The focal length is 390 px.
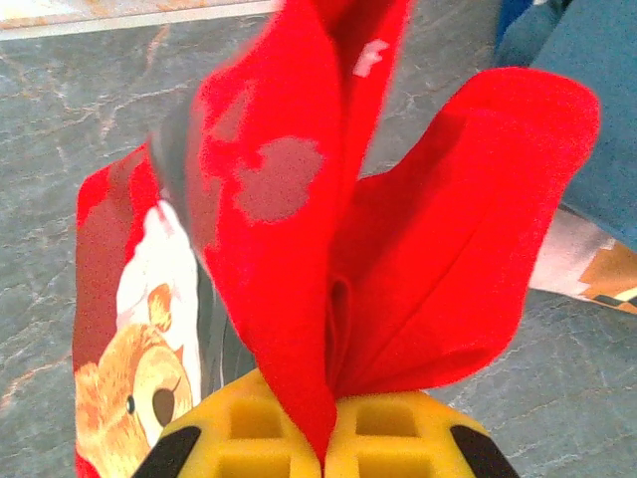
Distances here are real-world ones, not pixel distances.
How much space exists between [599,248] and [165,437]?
0.215 metres

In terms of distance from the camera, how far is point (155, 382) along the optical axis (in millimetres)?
179

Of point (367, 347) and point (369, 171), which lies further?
point (369, 171)

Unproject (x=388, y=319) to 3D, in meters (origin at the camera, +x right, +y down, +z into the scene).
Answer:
(0.012, 0.016, 0.073)

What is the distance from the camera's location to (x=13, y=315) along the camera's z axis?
0.271 m

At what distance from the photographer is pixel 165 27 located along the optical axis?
0.307m

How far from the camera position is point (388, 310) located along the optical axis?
73 mm

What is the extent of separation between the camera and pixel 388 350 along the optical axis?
72 mm

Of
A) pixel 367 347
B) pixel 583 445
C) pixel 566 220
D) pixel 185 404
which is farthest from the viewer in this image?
pixel 583 445

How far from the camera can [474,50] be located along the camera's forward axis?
0.285 meters

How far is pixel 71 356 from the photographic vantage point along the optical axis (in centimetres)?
26.3

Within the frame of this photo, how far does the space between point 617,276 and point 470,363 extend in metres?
0.175

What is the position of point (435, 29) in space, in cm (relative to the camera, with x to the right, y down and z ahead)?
(8.5, -15.5, 29.1)

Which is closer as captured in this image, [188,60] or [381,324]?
[381,324]

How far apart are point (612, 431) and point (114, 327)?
29.5 cm

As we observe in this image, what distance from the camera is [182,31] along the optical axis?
306mm

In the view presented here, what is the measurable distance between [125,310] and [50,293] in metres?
0.111
